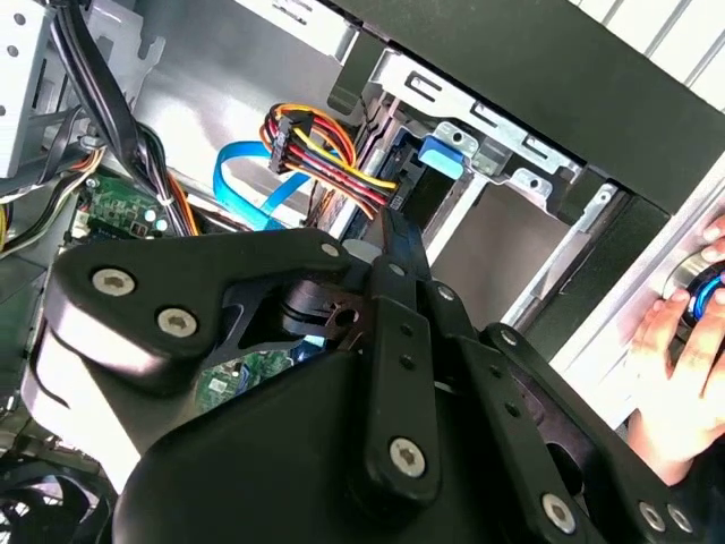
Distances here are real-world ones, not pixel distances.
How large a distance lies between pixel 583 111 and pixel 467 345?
3.80 inches

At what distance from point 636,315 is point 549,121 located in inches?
12.50

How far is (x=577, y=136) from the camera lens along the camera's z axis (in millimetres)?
150

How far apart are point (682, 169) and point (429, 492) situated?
0.507 feet

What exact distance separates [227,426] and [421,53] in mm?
121

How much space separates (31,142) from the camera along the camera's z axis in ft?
0.736

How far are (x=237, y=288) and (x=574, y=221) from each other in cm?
13.2

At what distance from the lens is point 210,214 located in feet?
0.901

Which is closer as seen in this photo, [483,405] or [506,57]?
[483,405]

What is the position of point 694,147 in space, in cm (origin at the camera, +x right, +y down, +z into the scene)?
(11.5, -4.2, 15.3)

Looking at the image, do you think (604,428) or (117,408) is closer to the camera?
(117,408)

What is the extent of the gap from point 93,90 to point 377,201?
12.5 centimetres

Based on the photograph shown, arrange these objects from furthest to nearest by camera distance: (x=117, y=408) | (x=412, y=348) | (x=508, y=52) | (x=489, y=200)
(x=489, y=200), (x=508, y=52), (x=412, y=348), (x=117, y=408)

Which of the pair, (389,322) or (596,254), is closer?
(389,322)

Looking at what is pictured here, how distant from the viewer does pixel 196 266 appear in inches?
3.31

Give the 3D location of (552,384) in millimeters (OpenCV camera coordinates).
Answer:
(47, 28, 109)

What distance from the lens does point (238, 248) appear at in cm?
9.5

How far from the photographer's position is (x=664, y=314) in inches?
14.51

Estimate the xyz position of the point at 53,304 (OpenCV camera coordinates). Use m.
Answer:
(-0.046, 0.005, 0.066)

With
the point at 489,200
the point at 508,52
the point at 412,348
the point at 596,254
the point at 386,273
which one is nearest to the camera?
the point at 412,348

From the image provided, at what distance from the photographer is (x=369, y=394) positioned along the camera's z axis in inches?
2.85

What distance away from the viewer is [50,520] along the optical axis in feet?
1.020

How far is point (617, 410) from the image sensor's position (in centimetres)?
43.6
